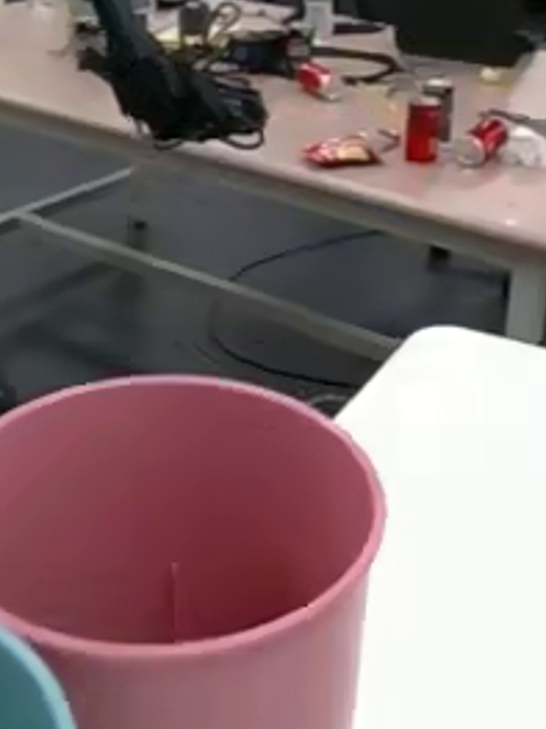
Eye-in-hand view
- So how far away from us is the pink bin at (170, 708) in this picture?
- 35.1 centimeters
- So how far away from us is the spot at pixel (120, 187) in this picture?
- 363.3 centimeters
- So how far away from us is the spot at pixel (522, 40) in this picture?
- 234.4 centimeters
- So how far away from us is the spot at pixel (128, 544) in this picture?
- 50.1 centimeters
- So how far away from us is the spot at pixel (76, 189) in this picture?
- 343.7 centimeters
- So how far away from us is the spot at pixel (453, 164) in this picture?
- 170.2 centimeters
